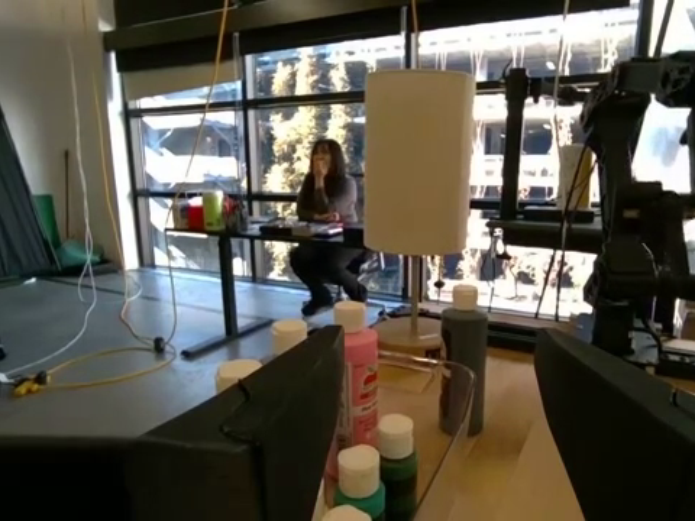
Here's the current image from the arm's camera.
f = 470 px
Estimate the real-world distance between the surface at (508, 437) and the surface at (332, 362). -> 47.3 centimeters
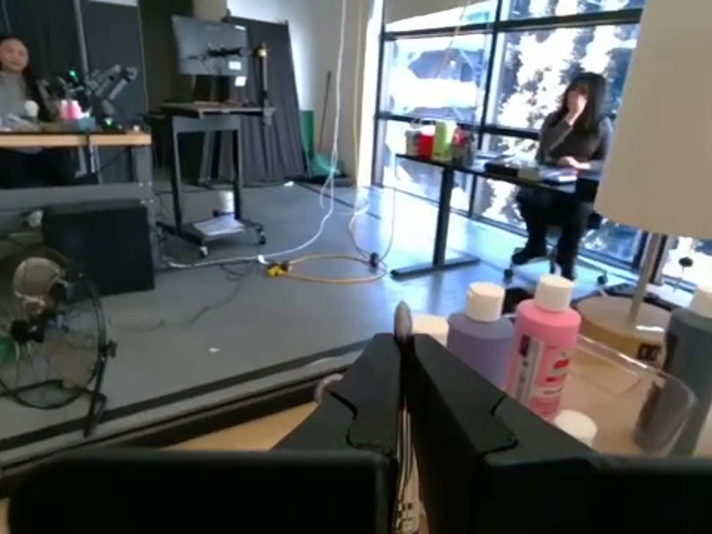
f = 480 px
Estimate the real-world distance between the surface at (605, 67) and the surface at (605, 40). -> 16.5 centimeters
